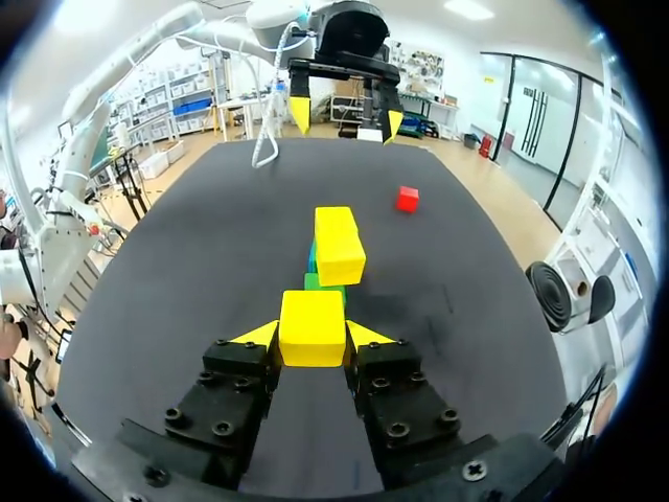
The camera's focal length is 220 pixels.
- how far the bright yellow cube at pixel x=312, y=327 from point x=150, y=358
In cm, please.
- 20cm
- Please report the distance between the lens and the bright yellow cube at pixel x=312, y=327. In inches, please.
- 3in
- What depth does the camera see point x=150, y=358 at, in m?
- 0.15m
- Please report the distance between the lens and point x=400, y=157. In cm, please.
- 52cm
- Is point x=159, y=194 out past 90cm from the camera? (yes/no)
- yes
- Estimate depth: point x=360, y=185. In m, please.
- 0.39m
